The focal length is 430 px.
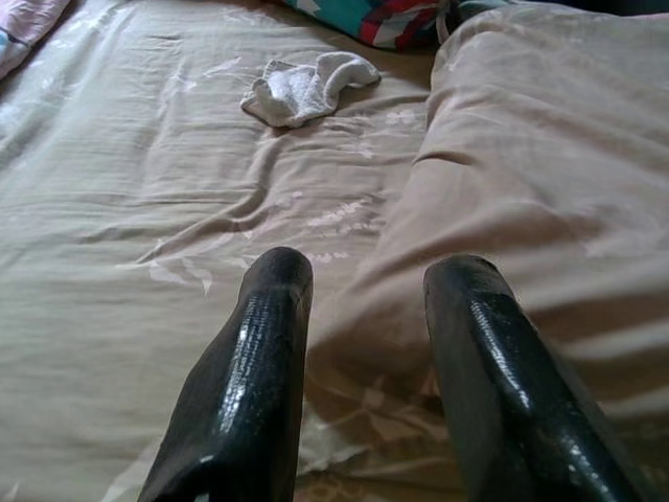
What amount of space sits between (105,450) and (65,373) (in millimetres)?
79

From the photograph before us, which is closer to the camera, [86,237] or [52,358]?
[52,358]

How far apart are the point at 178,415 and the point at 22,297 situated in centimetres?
42.0

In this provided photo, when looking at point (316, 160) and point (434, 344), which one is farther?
point (316, 160)

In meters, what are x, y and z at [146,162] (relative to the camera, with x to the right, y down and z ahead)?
(-0.239, -0.110, 0.533)

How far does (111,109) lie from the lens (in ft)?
2.003

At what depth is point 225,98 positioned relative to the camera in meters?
0.633

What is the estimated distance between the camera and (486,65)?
0.490 meters

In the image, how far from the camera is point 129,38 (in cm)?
75.6

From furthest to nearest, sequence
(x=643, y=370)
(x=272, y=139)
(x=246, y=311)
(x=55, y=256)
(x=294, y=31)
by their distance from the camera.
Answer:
1. (x=294, y=31)
2. (x=272, y=139)
3. (x=55, y=256)
4. (x=643, y=370)
5. (x=246, y=311)

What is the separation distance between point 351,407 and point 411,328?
0.073m

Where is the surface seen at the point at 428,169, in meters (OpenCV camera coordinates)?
(0.084, -0.070, 0.373)

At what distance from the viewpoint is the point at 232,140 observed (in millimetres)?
565

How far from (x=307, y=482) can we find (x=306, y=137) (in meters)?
0.427

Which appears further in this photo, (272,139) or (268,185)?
(272,139)

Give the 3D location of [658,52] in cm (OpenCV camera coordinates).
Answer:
(36.7, -22.2, 46.9)

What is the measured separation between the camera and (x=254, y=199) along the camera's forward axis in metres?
0.489

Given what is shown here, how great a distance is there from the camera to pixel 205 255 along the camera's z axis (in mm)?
427

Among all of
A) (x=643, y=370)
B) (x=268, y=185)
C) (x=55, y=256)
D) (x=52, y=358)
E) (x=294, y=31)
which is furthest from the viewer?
(x=294, y=31)

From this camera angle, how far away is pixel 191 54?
719 mm

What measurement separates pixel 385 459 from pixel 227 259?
241 millimetres

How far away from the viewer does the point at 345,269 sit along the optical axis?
0.416 meters

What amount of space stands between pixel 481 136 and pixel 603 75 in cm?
18.1
